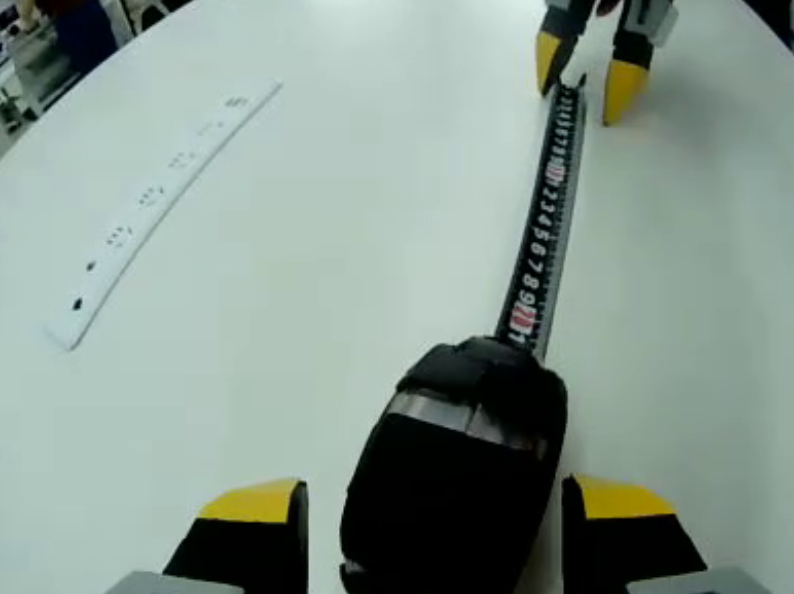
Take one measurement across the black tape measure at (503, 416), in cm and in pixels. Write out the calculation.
True size ≈ 3.9 cm
Opposite edges: (405, 376), (563, 441)
Size in pixels = √((563 - 405)² + (441 - 376)²) = 171 px
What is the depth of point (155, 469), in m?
0.16
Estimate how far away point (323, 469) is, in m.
0.16
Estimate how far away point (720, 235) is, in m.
0.22
